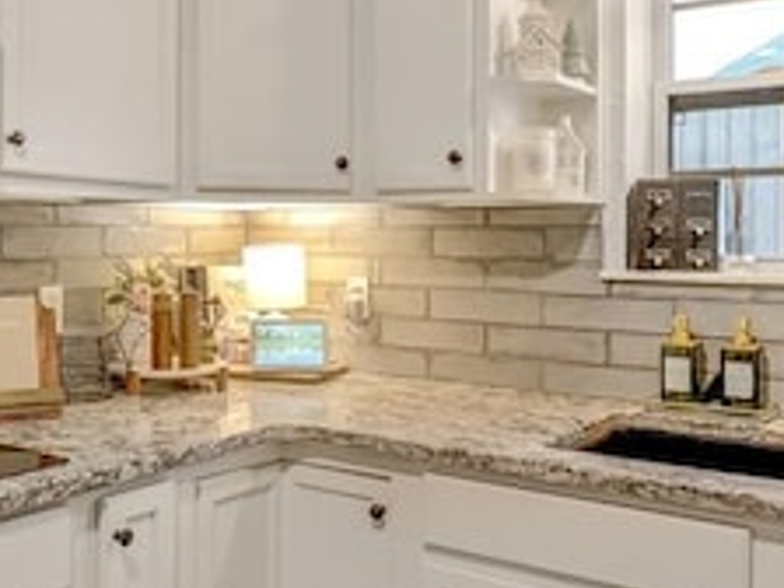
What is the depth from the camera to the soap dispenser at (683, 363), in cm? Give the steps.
Edges: (683, 313), (683, 402)
Real size across the line of sight ≈ 20.2 cm
Size in the image = 402 - 313 = 89 px
Focal length ≈ 980 px
Depth = focal length × real size / size in the image = 980 × 20.2 / 89 = 222.4 cm
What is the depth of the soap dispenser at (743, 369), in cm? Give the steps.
Edges: (744, 317), (744, 409)
Real size across the line of sight ≈ 20.0 cm
Size in the image = 409 - 317 = 92 px
Depth = focal length × real size / size in the image = 980 × 20.0 / 92 = 213.0 cm
